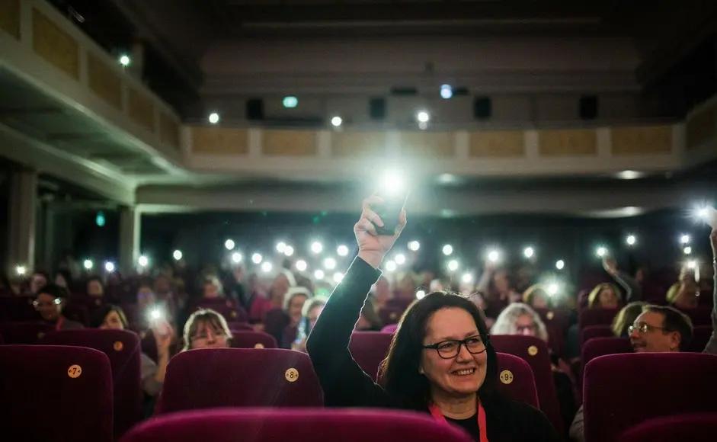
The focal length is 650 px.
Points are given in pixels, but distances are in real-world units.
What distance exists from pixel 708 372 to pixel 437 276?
15.6 m

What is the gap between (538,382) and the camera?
9.88ft

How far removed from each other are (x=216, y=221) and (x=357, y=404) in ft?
58.8

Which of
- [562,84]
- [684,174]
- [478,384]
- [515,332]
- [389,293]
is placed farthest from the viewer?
[562,84]

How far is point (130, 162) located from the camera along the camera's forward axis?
1286 cm

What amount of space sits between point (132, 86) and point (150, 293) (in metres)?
4.02

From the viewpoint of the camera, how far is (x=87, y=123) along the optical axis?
31.7ft

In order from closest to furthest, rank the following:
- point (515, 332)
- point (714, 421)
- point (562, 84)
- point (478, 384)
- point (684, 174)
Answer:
point (714, 421), point (478, 384), point (515, 332), point (684, 174), point (562, 84)

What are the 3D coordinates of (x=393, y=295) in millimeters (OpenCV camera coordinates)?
(508, 1077, 9453)

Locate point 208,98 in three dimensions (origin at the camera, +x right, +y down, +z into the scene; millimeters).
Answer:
(-4154, -3385, 18047)

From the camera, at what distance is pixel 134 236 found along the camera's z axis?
1545cm

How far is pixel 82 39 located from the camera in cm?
906

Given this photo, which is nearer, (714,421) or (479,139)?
(714,421)

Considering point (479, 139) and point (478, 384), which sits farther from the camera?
point (479, 139)

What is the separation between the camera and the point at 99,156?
1223 cm

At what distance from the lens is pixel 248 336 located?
12.2 feet

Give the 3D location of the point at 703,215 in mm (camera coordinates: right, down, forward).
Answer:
(1613, -27, 3047)

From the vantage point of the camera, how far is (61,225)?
1953cm

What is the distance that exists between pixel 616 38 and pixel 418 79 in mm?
5283

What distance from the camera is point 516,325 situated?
14.3 ft

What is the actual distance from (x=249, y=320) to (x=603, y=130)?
967 cm

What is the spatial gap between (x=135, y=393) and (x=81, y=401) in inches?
45.5

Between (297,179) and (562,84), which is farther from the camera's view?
(562,84)
